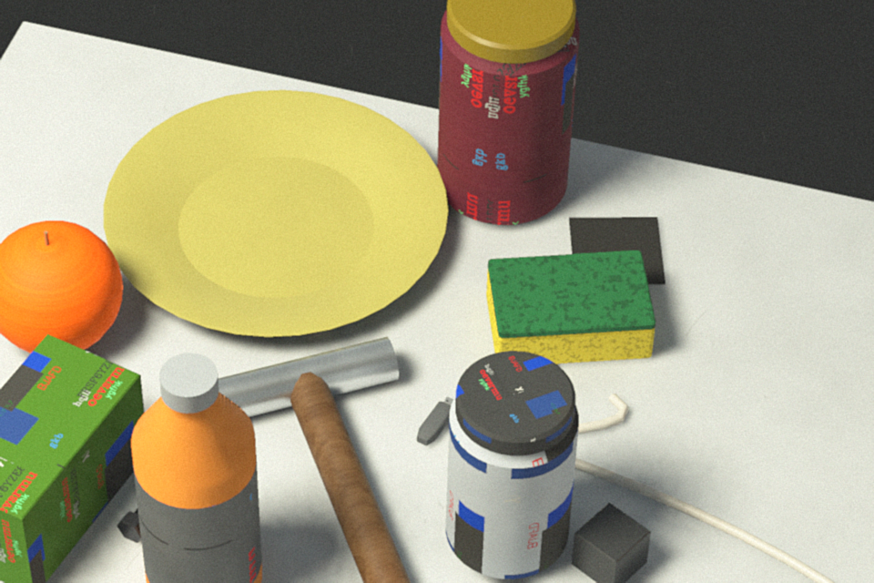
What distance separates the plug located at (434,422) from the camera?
1.53 m.
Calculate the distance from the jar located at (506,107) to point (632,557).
0.29 m.
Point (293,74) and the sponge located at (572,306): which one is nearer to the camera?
The sponge located at (572,306).
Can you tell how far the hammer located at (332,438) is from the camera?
1.50 m.
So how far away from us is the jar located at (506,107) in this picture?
1.57 m.
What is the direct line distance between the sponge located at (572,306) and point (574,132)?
1.34 m.
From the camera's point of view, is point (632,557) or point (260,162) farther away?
Point (260,162).
